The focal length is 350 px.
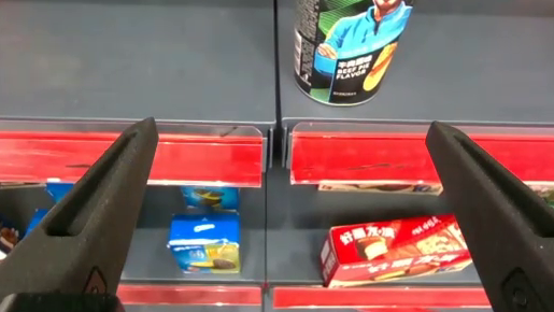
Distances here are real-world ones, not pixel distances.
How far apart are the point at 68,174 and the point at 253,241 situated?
385 millimetres

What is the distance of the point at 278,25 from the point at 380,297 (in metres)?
0.463

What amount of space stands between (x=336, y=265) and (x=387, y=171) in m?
0.280

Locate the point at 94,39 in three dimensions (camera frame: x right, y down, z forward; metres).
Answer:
(-0.153, -0.097, 0.284)

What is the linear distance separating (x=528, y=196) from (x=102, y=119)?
0.787ft

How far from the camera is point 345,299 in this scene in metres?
0.571

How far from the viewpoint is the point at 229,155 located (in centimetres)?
24.6

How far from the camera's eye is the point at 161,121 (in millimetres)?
241

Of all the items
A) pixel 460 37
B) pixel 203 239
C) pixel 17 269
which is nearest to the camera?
pixel 17 269

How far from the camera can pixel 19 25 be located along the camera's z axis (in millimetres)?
292

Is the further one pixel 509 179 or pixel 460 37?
pixel 460 37

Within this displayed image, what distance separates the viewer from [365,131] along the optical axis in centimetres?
24.3

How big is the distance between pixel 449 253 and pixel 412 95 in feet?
1.094

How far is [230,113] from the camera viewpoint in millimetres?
246

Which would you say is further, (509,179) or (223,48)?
(223,48)

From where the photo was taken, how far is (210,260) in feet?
1.686

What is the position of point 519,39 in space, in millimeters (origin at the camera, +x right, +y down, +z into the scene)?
(206, -100, 299)

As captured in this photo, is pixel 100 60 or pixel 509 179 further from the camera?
pixel 100 60

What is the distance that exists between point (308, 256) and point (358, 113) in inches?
15.26

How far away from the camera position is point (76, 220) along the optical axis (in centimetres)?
8.1

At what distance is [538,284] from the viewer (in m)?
0.075

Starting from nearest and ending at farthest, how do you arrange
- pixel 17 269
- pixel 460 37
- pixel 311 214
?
pixel 17 269
pixel 460 37
pixel 311 214

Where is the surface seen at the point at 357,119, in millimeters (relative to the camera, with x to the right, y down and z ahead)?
(56, -25, 245)
